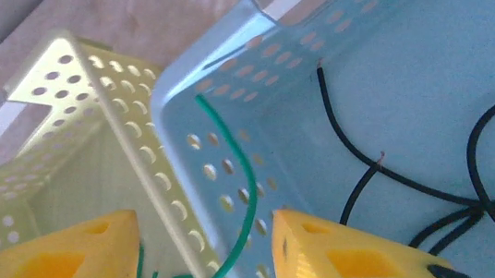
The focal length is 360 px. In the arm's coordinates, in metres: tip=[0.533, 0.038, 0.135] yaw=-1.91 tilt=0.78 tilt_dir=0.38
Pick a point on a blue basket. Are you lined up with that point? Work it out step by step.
Blue basket: at (404, 42)
Where the gripper would land, going straight down: (325, 177)
Error right in the image ≈ 0.041 m
Error up in the image ≈ 0.067 m
Image right, in the arm's axes = (cos(yaw), sin(yaw)) = (cos(-1.91), sin(-1.91)) = (-0.333, -0.943)
Image up, in the arm's axes = (-sin(yaw), cos(yaw)) = (0.943, -0.333)
Move = error right · image right + error up · image up = 0.041 · (-0.333, -0.943) + 0.067 · (0.943, -0.333) = (0.050, -0.061) m
Goal = tip + move = (0.533, 0.038) + (0.050, -0.061) = (0.583, -0.023) m
Distance to move = √(0.050² + (-0.061)²) = 0.079 m
Lined up (within 0.02 m)? 0.079 ≥ 0.02, so no
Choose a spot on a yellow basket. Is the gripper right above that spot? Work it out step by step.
Yellow basket: at (90, 160)
Where the gripper would land, going straight down: (325, 177)
Error right in the image ≈ -0.177 m
Error up in the image ≈ 0.002 m
Image right, in the arm's axes = (cos(yaw), sin(yaw)) = (cos(-1.91), sin(-1.91)) = (-0.333, -0.943)
Image up, in the arm's axes = (-sin(yaw), cos(yaw)) = (0.943, -0.333)
Move = error right · image right + error up · image up = -0.177 · (-0.333, -0.943) + 0.002 · (0.943, -0.333) = (0.061, 0.166) m
Goal = tip + move = (0.533, 0.038) + (0.061, 0.166) = (0.594, 0.204) m
Distance to move = √(0.061² + 0.166²) = 0.177 m
Lined up (within 0.02 m)? 0.177 ≥ 0.02, so no
